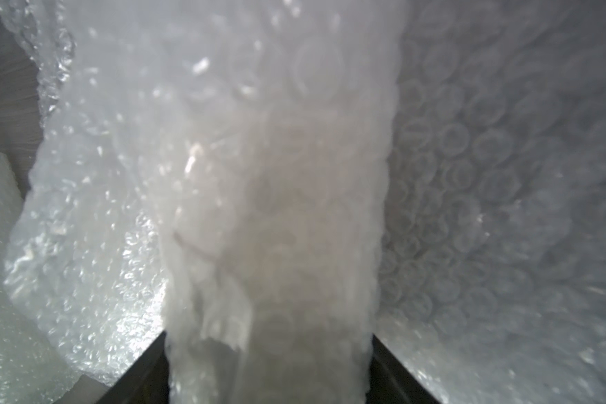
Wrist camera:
* **the bubble wrap seen at 6,364 left-right relation to gripper:** left
* **the bubble wrap seen at 6,364 along-axis offset from the gripper tips:** 7 centimeters
* **wrist image vertical delta from the tool axis to the bubble wrap seen at 6,364:** down 14 centimeters
